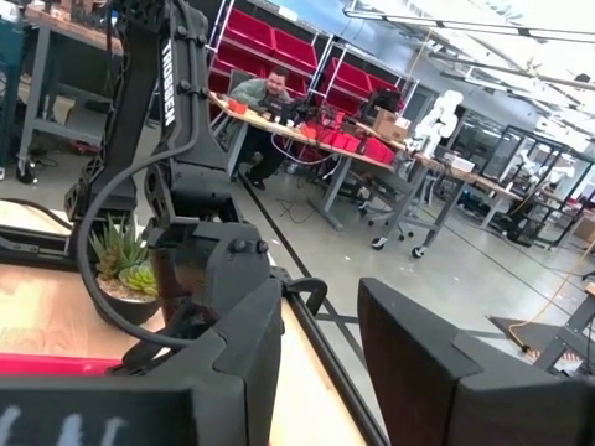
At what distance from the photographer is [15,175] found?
2.357 meters

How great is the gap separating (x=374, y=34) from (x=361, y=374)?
471.3 centimetres

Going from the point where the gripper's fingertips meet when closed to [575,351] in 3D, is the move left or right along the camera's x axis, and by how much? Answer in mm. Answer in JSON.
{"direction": "right", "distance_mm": 1625}

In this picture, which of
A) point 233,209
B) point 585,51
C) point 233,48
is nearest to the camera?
point 233,209

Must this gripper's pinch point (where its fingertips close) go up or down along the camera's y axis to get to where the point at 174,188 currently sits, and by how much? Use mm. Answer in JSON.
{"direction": "up", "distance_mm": 48}

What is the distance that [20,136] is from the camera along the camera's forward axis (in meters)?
2.460

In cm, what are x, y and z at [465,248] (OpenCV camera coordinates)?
(215.1, 32.6, 523.8)

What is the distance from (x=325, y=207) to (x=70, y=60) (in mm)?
2620

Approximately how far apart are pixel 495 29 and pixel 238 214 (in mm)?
5739

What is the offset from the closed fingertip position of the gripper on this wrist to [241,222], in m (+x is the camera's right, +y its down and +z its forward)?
(-0.057, -0.020, 0.251)

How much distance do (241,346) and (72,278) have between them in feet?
1.960

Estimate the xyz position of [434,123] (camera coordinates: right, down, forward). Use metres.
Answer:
(1.240, -0.907, 3.700)

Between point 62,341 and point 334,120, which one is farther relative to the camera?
point 334,120

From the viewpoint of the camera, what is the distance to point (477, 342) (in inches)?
2.77

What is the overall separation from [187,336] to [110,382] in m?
0.331

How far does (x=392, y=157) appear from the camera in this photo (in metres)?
3.984

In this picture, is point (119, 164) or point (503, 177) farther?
point (503, 177)

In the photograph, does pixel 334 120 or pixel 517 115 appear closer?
pixel 334 120

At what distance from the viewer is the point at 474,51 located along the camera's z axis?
549.1 centimetres

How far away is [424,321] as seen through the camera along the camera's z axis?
0.079 metres

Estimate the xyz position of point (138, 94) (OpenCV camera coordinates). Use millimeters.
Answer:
(-199, -160, 491)

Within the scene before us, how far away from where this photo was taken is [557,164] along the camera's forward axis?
550.3cm

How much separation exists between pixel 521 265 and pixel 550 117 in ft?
6.957

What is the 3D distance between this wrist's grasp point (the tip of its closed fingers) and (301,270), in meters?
2.830

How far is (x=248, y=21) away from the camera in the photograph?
14.444ft

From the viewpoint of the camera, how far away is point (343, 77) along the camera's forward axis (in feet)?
16.607

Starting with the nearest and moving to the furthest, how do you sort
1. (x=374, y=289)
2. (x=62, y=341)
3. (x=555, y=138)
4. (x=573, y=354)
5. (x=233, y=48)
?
1. (x=374, y=289)
2. (x=62, y=341)
3. (x=573, y=354)
4. (x=233, y=48)
5. (x=555, y=138)
